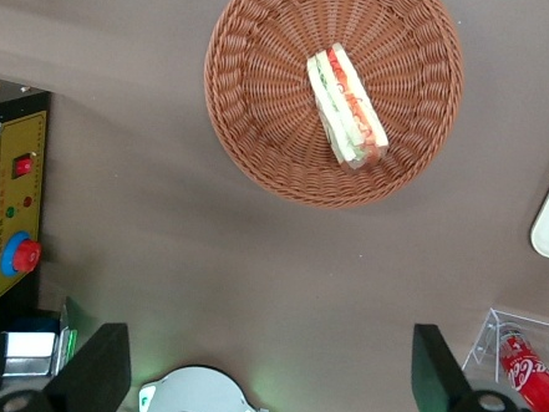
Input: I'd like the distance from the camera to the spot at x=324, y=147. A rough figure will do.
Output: 61 cm
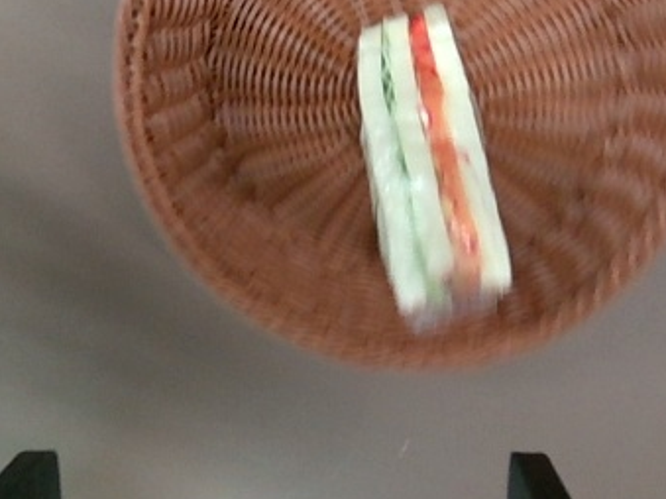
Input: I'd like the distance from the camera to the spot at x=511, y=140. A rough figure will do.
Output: 41 cm
